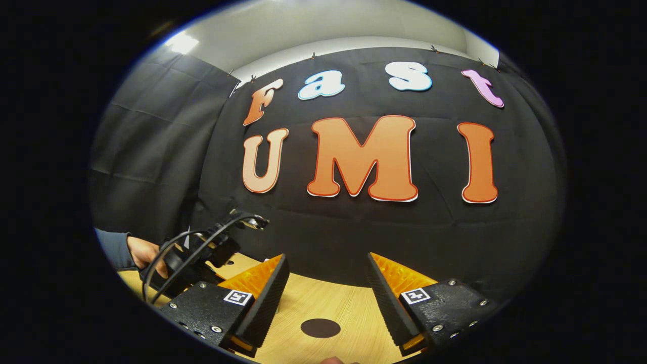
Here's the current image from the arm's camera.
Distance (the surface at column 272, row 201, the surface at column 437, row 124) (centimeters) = 68.8
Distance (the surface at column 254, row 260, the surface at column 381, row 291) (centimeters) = 77.0
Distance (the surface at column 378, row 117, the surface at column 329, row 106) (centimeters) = 20.8
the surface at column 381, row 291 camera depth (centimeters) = 8.8
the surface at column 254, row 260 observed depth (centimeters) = 66.8
